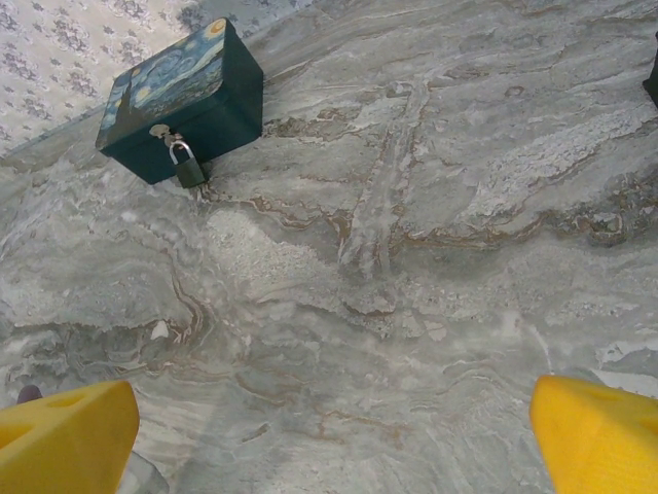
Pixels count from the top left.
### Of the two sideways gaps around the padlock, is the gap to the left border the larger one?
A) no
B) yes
A

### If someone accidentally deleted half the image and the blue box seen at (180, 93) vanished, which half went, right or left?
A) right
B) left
B

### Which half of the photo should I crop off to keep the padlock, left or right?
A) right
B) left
A

